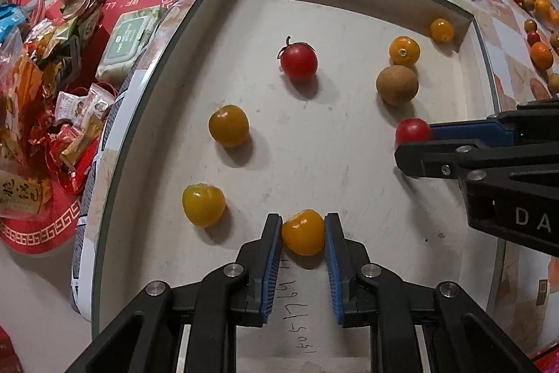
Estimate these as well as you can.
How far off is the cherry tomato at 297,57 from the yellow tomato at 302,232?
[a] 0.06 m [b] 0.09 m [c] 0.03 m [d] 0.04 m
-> [b] 0.09 m
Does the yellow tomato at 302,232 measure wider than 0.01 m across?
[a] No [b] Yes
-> [b] Yes
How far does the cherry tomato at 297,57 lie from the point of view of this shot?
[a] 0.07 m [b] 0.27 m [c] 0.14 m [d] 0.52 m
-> [c] 0.14 m
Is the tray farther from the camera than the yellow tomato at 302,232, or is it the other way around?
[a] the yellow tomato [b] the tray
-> [b] the tray
